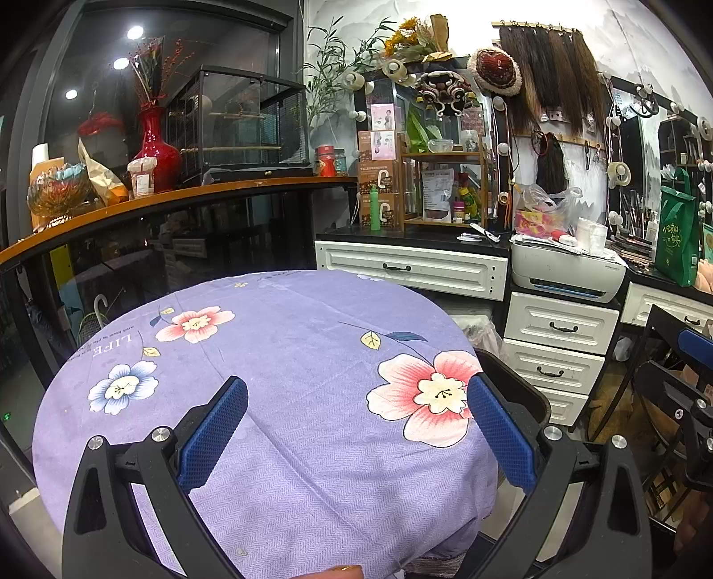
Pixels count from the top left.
Operator: Taking point (517,436) as the reference, how far behind it is point (337,76) in depth in centimeters? No need to be exact.
Robot: The gap is 105 centimeters.
Operator: Give me the range from the camera to point (431,167). (Unit: centimeters) No need to be exact.
Robot: About 103 centimeters.
Operator: Is the distance from the camera to point (457,360) greater than the distance to point (497,312)? Write 1 for yes and 0 for no.
Robot: 0
Operator: Less than 15 centimeters from the camera: is that where point (148,386) is? Write 1 for yes and 0 for no.
Robot: 0
Operator: Less than 90 centimeters from the camera: is that where point (406,349) is? Write 1 for yes and 0 for no.
Robot: 1
